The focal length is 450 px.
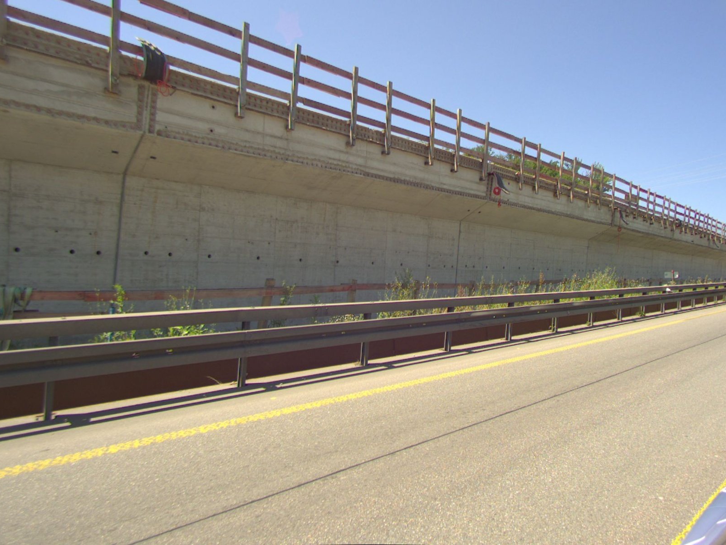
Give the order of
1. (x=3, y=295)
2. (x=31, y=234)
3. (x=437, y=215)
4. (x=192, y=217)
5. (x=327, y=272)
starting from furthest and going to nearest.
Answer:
1. (x=437, y=215)
2. (x=327, y=272)
3. (x=192, y=217)
4. (x=31, y=234)
5. (x=3, y=295)

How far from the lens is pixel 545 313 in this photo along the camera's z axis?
9.68 m

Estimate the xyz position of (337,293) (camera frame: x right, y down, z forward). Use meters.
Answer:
(-0.65, 0.51, 11.64)

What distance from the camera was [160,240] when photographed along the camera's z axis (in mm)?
8883

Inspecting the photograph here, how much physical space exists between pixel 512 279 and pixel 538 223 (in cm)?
418

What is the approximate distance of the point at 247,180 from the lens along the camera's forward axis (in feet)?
31.6

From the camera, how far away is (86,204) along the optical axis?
26.4 ft

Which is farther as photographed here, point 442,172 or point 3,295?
point 442,172

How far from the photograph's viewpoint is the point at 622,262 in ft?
79.3

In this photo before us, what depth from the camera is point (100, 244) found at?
8.23 metres

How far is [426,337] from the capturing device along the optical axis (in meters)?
8.84

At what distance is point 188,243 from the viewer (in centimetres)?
923

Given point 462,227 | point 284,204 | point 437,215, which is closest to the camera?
point 284,204

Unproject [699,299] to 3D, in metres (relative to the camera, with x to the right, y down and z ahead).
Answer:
(14.00, 1.07, 18.41)

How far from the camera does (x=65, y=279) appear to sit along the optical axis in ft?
26.0

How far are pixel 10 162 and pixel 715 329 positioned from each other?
49.8ft

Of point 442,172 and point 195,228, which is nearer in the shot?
point 195,228

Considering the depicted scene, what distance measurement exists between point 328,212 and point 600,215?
13779 mm

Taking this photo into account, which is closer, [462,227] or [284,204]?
[284,204]

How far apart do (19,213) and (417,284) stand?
26.6 ft

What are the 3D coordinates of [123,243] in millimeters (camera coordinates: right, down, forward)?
(-4441, -516, 8461)

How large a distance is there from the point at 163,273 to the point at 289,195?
3.24 metres

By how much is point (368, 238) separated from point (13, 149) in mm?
7628
